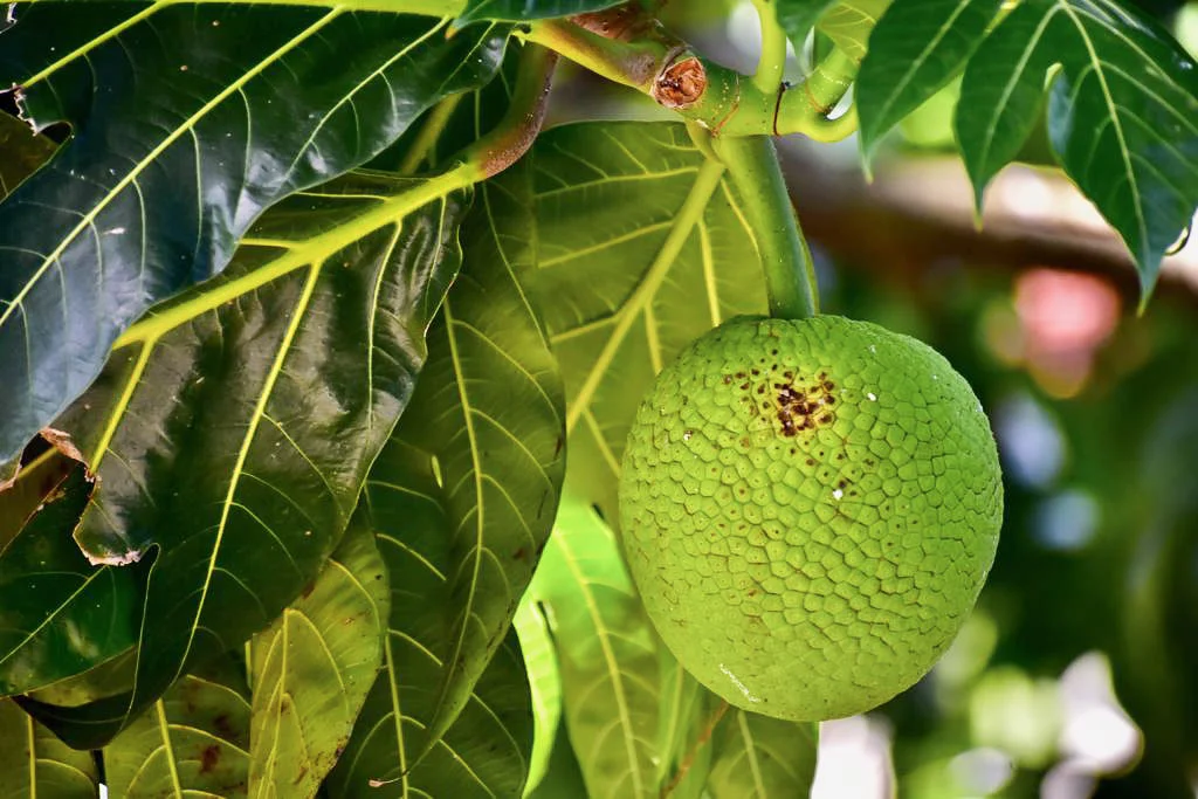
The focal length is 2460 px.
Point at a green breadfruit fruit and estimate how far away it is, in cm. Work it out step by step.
Pixel: (810, 510)
Opposite edges: (803, 718), (817, 316)
Size in the image = √((817 − 803)² + (718 − 316)²) = 402 px
Actual size ≈ 15.1 cm
Distance from the camera = focal length × actual size / size in the image = 2460 × 15.1 / 402 = 92.4 cm
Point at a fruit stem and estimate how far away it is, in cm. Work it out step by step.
Pixel: (771, 224)
Opposite edges: (743, 138), (805, 317)
Size in the image = √((805 − 743)² + (317 − 138)²) = 189 px
Actual size ≈ 7.6 cm
Distance from the camera = focal length × actual size / size in the image = 2460 × 7.6 / 189 = 98.9 cm
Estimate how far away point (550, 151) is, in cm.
107.7
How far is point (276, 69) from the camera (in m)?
0.89
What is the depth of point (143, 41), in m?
0.89
